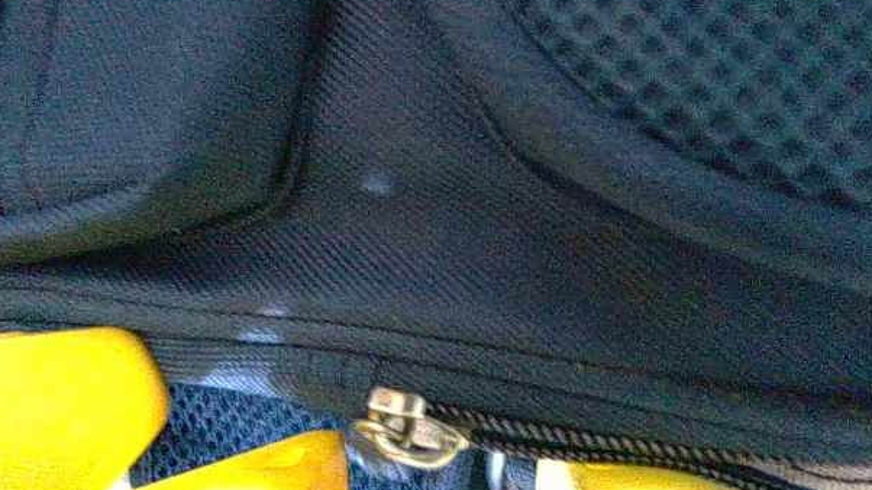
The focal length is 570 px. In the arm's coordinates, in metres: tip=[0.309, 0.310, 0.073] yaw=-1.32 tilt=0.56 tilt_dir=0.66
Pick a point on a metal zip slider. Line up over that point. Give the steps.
Metal zip slider: pixel (407, 426)
Where the gripper would land: (442, 460)
Error right in the image: about -0.001 m
Error up in the image: about 0.009 m
Image right, in the arm's axes = (cos(yaw), sin(yaw)) = (cos(-1.32), sin(-1.32)) = (0.248, -0.969)
Image up, in the arm's axes = (-sin(yaw), cos(yaw)) = (0.969, 0.248)
Move = error right * image right + error up * image up = -0.001 * (0.248, -0.969) + 0.009 * (0.969, 0.248) = (0.008, 0.003) m
New position = tip + move = (0.309, 0.310) + (0.008, 0.003) = (0.317, 0.313) m
Length of the move = sqrt(0.008^2 + 0.003^2) = 0.009 m
Lined up already (within 0.02 m)? 0.009 < 0.02, so yes
